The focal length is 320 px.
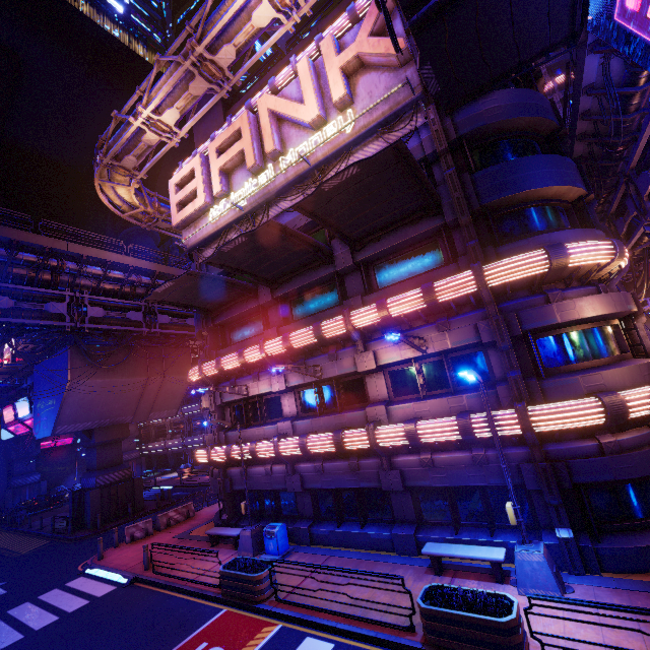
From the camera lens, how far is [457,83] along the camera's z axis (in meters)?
11.2

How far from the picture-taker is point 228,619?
10.6m

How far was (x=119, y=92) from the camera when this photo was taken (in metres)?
61.2

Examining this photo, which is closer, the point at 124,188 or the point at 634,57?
the point at 634,57

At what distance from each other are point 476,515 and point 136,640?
12.0 m

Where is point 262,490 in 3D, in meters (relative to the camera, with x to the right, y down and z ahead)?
(-3.29, 8.70, 17.12)

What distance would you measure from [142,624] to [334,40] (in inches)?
942

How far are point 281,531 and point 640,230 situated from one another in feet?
67.9

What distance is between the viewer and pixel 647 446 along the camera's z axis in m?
9.62

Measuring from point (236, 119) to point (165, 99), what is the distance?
14.7ft

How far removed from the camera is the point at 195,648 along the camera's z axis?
952cm

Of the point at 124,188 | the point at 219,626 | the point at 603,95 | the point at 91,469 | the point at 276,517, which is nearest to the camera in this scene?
the point at 219,626

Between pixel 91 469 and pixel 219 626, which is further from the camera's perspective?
pixel 91 469

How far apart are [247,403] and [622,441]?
1573cm

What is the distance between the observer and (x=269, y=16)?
15.2 meters

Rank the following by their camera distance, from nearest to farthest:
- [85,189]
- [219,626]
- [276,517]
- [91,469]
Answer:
[219,626] → [276,517] → [91,469] → [85,189]

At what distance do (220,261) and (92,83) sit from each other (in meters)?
70.6

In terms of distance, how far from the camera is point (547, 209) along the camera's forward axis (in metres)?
12.0

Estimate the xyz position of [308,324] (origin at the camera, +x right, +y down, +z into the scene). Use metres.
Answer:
(-0.81, -0.02, 15.69)

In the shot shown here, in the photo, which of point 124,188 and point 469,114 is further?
point 124,188

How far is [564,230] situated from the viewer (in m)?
10.9

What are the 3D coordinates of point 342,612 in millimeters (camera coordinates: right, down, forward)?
(514, 8320, 9391)

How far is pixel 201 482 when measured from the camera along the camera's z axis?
3481cm
